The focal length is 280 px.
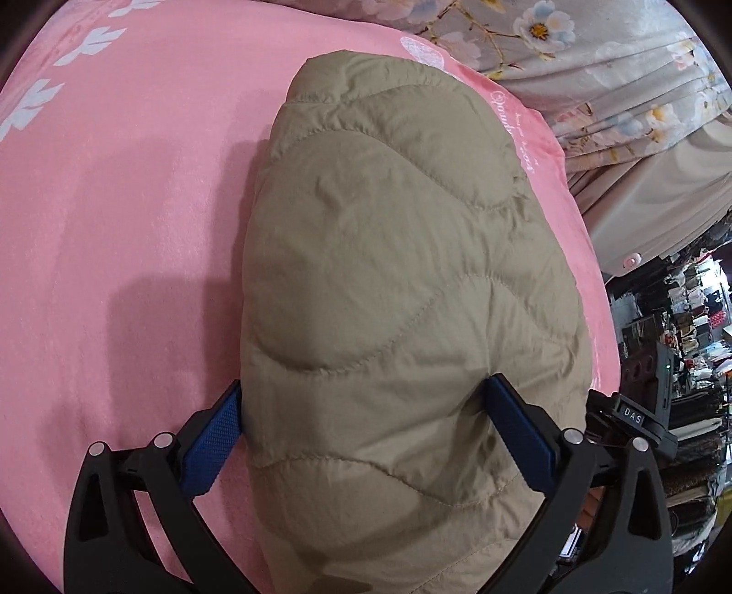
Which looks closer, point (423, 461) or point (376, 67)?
point (423, 461)

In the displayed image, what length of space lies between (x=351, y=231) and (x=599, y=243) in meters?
1.149

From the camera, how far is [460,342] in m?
0.097

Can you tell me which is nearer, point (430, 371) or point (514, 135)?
point (430, 371)

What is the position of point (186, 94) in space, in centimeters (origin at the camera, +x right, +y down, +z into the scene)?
(-16.4, -18.6, 16.8)

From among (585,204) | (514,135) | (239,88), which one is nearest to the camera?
(239,88)

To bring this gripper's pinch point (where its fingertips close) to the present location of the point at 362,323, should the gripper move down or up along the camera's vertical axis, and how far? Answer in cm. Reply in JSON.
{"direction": "up", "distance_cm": 2.6}

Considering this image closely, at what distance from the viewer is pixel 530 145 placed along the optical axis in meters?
0.542

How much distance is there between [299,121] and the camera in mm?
114

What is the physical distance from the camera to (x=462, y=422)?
3.73 inches

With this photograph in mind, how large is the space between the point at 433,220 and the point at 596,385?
0.477 metres

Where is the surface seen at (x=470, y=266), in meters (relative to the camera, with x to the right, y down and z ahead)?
(0.041, -0.012, 0.105)

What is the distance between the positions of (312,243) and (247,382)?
5.9 cm

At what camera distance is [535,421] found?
0.232 ft

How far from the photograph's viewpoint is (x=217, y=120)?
6.91 inches

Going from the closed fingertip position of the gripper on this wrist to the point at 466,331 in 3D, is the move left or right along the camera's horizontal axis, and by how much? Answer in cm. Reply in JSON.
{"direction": "right", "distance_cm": 3.8}

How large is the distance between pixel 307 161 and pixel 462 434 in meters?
0.125

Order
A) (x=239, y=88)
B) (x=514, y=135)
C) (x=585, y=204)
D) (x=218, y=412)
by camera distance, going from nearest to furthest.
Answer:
1. (x=218, y=412)
2. (x=239, y=88)
3. (x=514, y=135)
4. (x=585, y=204)

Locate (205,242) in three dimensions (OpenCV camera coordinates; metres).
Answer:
(-0.094, -0.032, 0.145)

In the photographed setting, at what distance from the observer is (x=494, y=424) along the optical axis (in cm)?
9.1

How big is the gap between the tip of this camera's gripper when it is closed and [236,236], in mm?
109

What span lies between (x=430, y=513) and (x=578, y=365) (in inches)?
4.11

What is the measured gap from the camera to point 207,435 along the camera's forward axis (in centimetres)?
7.1

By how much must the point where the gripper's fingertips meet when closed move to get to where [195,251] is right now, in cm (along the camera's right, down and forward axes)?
(-9.8, -6.1, 1.0)

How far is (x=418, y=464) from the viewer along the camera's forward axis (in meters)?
0.086

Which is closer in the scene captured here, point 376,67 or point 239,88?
point 376,67

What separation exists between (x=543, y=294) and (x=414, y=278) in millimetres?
71
